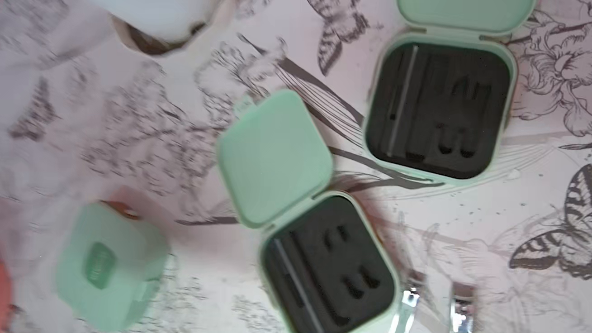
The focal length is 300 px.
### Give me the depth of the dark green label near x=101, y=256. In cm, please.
About 31.9 cm.

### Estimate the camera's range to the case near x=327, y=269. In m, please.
About 0.265 m.

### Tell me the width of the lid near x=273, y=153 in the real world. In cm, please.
About 10.9 cm.

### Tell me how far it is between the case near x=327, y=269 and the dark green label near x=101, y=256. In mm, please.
About 246 mm.

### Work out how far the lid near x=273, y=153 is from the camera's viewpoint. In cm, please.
About 30.1 cm.

